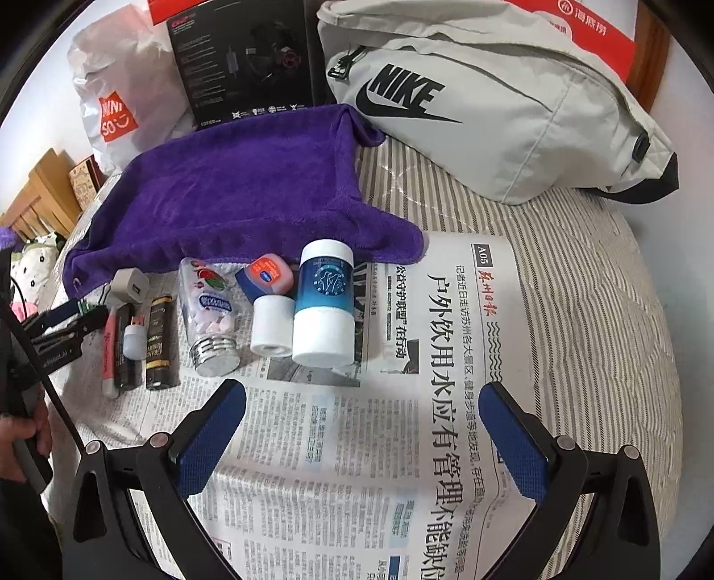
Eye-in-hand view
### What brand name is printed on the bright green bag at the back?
The bag is pale grey; it says Nike.

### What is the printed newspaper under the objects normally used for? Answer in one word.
Reading

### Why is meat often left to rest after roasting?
So it keeps more of its juices.

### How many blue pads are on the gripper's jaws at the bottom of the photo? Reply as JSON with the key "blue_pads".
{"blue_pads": 2}

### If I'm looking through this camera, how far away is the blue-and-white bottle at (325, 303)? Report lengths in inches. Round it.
Roughly 6 inches from the viewpoint.

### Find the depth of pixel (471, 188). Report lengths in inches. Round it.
It's about 10 inches away.

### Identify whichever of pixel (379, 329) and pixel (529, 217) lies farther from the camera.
Pixel (529, 217).

